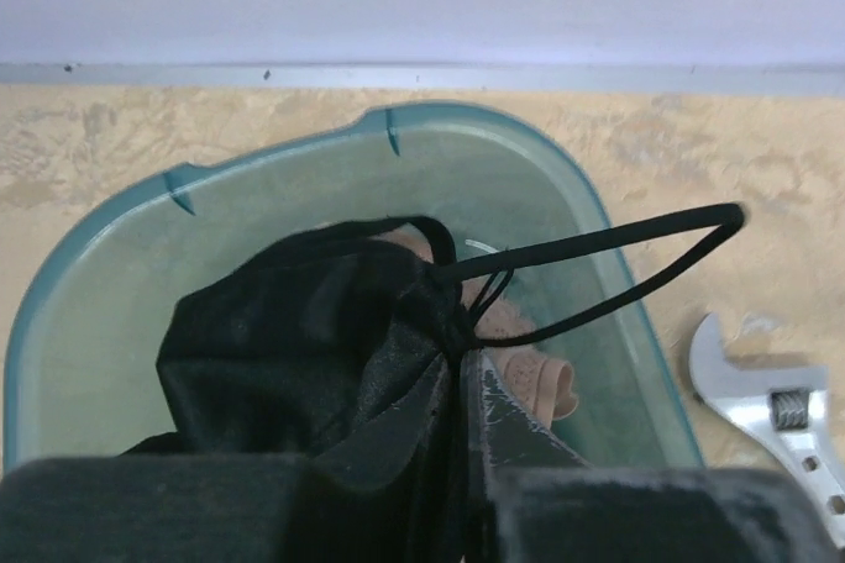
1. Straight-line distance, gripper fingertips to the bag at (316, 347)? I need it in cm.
About 5.5 cm
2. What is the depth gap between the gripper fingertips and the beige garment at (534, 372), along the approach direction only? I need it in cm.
About 4.3 cm
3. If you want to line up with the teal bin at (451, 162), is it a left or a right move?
Left
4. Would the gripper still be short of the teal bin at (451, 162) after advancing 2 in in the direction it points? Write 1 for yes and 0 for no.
1
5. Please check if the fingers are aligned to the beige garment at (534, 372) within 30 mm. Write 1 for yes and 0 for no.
0
